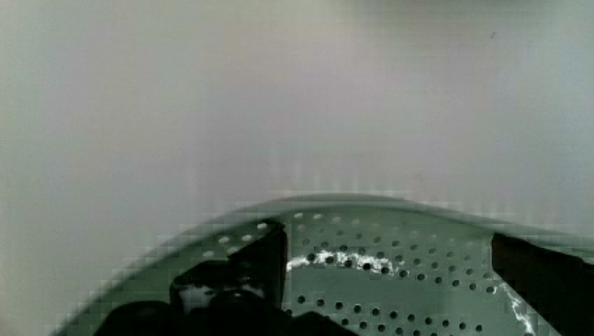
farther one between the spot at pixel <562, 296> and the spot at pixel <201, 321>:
spot at pixel <562, 296>
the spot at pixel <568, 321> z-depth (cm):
12.4
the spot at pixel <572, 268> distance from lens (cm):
12.5
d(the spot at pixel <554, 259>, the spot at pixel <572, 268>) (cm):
0.9
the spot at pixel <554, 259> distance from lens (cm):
13.4
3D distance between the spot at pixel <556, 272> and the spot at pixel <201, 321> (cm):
10.4
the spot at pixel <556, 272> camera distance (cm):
13.0
